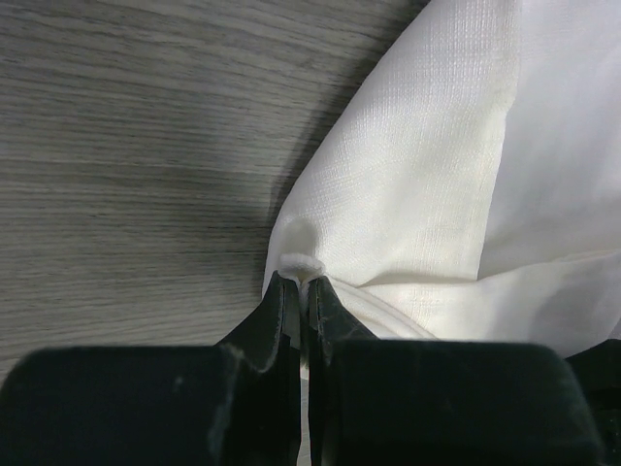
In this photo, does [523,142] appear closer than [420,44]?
No

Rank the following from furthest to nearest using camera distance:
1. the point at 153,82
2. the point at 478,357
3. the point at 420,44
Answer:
1. the point at 420,44
2. the point at 153,82
3. the point at 478,357

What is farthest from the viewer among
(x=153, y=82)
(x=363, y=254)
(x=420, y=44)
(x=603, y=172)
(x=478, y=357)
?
(x=603, y=172)

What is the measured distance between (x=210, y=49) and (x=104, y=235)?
0.07m

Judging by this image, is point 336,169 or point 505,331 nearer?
point 336,169

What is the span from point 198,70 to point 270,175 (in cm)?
4.3

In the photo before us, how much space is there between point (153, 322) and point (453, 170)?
0.14 meters

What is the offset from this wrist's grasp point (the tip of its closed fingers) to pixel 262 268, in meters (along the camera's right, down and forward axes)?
(-0.017, -0.004, 0.010)

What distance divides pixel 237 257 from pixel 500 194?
0.13m

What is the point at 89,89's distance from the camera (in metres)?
0.11

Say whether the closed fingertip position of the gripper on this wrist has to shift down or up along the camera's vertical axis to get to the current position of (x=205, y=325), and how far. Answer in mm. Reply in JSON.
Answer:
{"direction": "down", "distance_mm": 20}

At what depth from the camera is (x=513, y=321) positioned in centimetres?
21.3

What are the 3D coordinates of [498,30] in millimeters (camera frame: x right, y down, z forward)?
(69, -76, 140)

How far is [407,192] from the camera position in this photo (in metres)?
0.16

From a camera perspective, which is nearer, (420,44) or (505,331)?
(420,44)

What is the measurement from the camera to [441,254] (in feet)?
0.58

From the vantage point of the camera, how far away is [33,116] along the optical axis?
105 mm

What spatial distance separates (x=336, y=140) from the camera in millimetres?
140

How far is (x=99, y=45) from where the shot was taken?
0.10 metres

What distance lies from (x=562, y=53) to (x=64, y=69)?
7.37 inches

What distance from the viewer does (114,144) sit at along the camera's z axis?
0.12 metres

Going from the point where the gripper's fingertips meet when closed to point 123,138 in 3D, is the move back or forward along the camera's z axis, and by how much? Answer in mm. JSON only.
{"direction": "back", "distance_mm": 33}

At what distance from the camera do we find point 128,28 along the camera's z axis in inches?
4.16

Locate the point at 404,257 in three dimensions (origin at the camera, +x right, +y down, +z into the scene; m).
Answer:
(0.042, 0.010, 0.171)

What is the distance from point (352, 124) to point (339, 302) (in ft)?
0.22

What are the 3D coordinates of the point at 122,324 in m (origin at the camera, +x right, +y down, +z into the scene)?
(-0.071, 0.034, 0.143)

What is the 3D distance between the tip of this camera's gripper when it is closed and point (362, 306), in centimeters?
3.3
